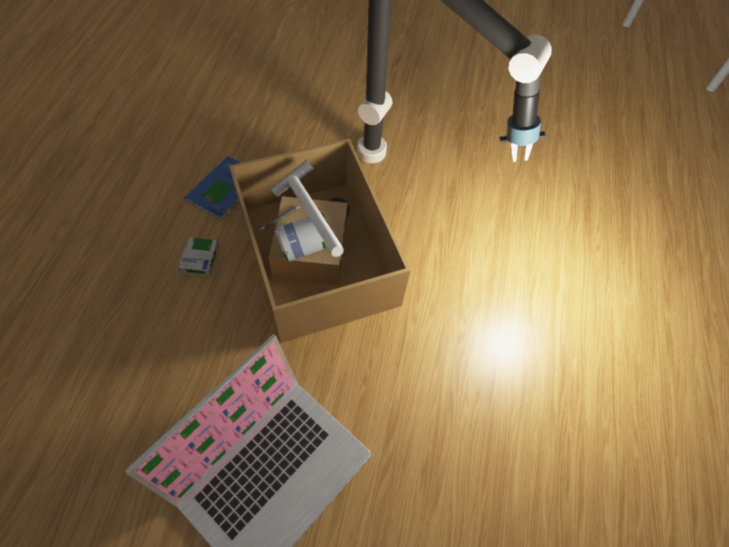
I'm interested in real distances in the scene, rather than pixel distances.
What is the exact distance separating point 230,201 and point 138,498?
72.6 cm

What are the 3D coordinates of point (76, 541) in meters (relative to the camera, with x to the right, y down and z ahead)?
(-0.540, 0.501, 0.974)

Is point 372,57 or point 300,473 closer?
point 300,473

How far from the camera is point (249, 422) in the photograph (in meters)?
1.057

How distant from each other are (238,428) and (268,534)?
20.4cm

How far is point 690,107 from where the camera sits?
1660mm

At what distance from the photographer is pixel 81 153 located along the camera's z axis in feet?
4.732

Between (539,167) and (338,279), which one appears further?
(539,167)

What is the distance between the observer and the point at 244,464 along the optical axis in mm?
1044

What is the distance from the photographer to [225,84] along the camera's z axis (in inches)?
63.32

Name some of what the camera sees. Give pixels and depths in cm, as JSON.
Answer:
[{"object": "hammer", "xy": [308, 205], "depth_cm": 113.6}, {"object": "laptop", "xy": [252, 458], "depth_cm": 105.1}, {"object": "box", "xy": [199, 256], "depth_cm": 126.4}, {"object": "jar", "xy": [300, 239], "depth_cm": 112.3}]

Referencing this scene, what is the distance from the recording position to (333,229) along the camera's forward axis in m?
1.234

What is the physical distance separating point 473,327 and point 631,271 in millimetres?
461

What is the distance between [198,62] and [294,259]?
2.916ft

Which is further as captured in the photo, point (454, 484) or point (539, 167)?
point (539, 167)

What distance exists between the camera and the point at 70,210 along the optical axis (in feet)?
4.416

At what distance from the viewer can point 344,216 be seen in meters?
1.254

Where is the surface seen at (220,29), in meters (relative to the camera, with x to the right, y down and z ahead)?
(-0.480, -0.815, 1.739)
